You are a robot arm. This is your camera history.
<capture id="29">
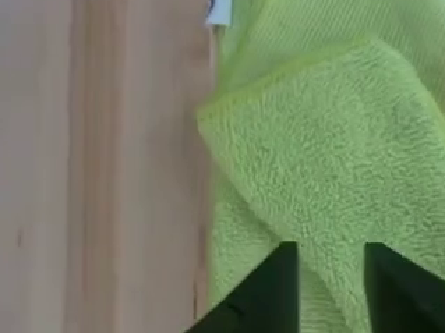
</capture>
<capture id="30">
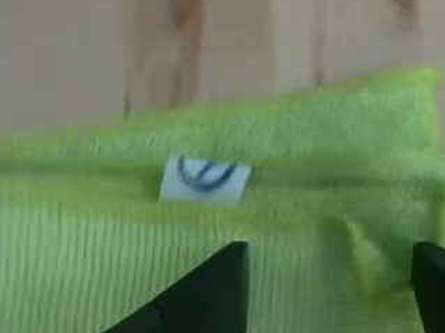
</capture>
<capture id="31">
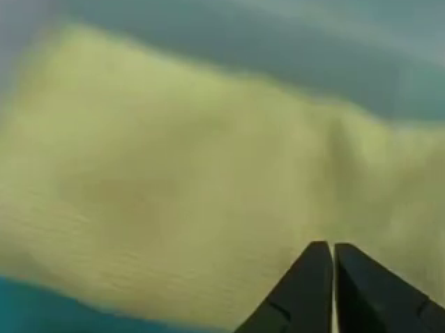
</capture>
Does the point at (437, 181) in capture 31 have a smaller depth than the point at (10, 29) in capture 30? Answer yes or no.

yes

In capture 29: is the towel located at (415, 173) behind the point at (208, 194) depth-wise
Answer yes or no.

no

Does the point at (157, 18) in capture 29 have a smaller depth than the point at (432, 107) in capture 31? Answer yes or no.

no

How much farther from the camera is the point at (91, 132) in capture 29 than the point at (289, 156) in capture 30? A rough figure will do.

104 millimetres

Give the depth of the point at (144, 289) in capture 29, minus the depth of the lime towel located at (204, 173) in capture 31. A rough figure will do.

57 millimetres

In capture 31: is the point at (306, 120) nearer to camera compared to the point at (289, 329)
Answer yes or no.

no

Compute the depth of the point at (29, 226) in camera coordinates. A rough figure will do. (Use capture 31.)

around 130 millimetres

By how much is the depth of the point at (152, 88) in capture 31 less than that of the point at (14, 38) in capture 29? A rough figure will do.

115 millimetres

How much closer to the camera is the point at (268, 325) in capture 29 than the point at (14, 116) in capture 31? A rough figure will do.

70 millimetres

